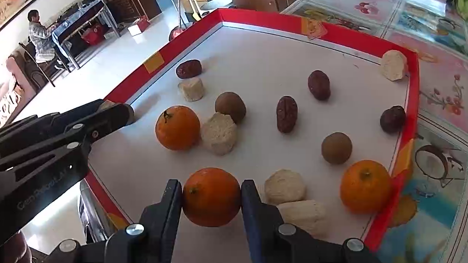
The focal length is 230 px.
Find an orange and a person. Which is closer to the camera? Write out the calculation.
Orange: at (212, 197), depth ≈ 10.8 cm
Person: at (40, 38), depth ≈ 263.3 cm
Compare the depths: 10.8 < 263.3
Closer: orange
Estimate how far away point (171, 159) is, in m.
0.183
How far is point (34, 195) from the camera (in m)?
0.077
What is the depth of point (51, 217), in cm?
123.3
